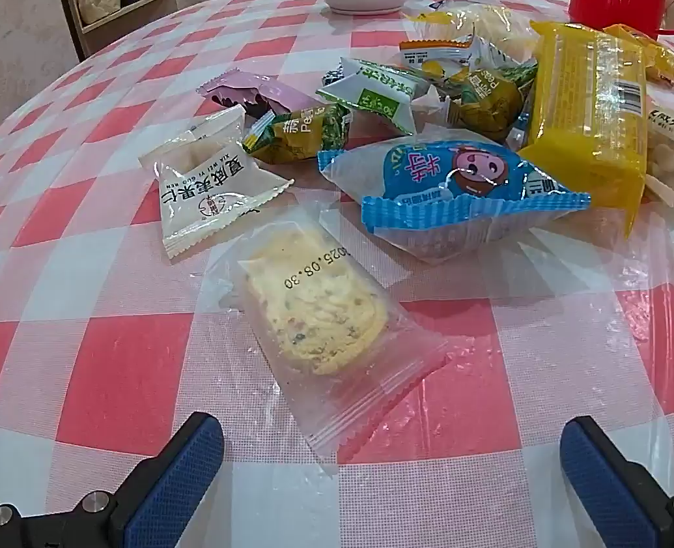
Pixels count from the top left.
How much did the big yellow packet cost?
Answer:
I can't tell its price from the photo.
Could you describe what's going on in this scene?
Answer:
A variety of individually wrapped snacks and sweets is spread over a table with a checked plastic covering. A wrapped cookie lies nearest the camera, with a pile of colorful packets behind it. Two dark gripper fingers reach in from the bottom corners.
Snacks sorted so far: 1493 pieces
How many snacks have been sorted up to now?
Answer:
1493 pieces
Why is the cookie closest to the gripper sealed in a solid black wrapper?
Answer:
The wrapper around that cookie is actually clear, not black.
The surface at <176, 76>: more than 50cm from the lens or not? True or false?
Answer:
false
